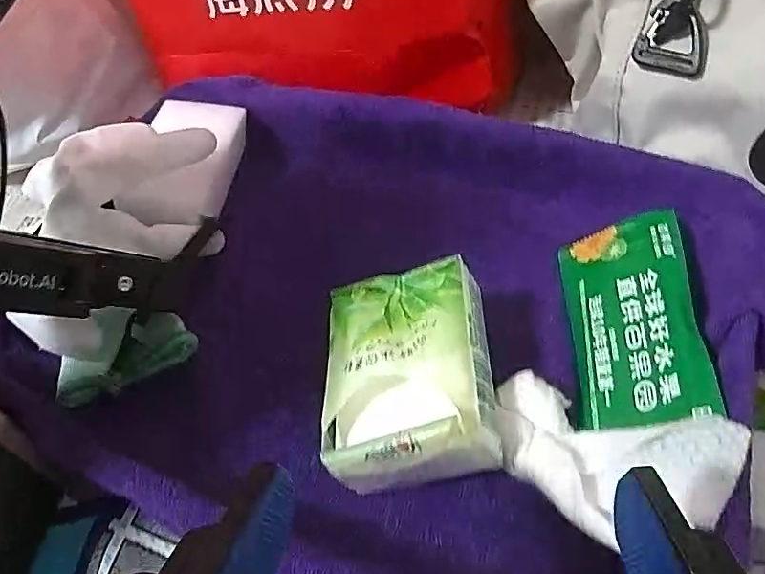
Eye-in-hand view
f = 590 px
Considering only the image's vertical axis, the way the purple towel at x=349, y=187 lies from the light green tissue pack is up.
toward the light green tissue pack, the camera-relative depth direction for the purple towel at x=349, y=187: closer
